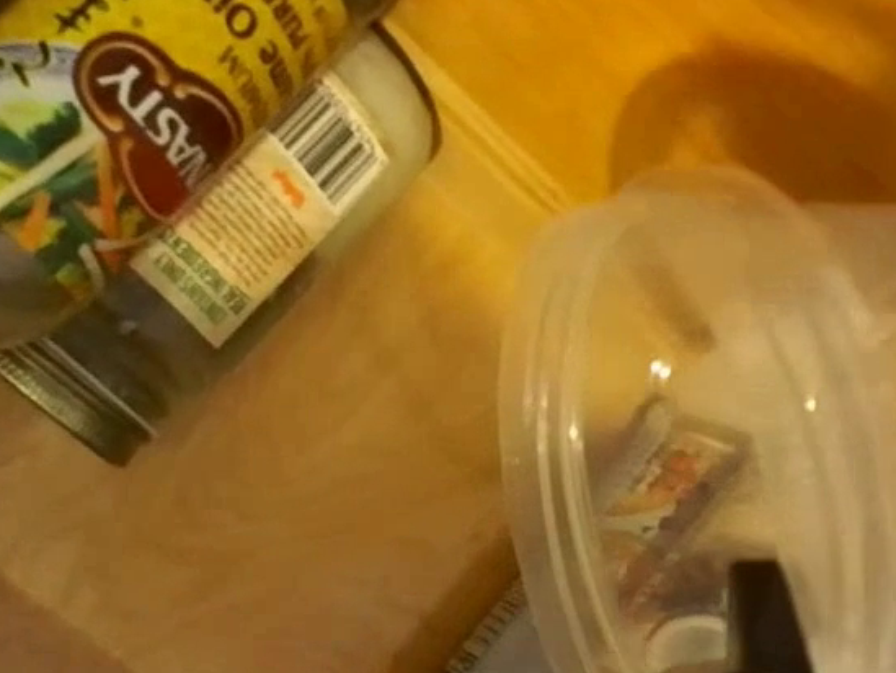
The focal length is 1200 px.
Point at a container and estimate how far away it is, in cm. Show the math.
Pixel: (201, 294)
Opposite edges: (48, 413), (428, 97)
Size in pixels = √((428 − 48)² + (413 − 97)²) = 494 px
True size ≈ 13.8 cm
Distance = focal length × true size / size in pixels = 1200 × 13.8 / 494 = 33.5 cm
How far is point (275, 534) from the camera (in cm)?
40.1
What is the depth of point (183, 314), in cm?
31.5
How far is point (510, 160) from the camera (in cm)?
35.6
